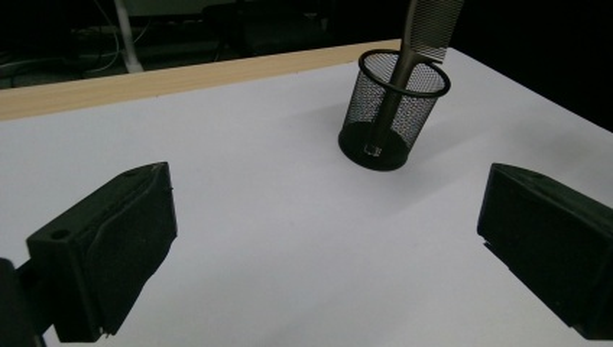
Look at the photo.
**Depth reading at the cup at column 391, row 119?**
29.9 centimetres

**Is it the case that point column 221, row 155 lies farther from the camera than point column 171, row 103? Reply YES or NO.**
NO

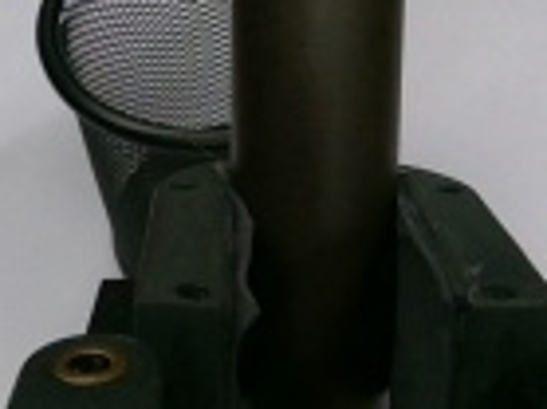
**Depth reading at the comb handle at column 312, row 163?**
8.2 centimetres

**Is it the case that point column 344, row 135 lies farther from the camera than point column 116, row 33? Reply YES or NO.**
NO

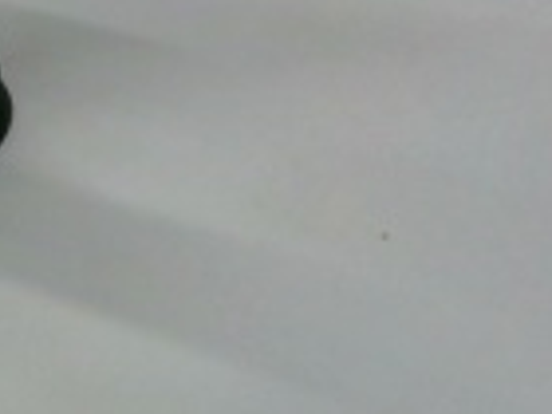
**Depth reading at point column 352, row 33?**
36.2 centimetres

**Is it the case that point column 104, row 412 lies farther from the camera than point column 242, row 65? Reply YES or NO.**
NO

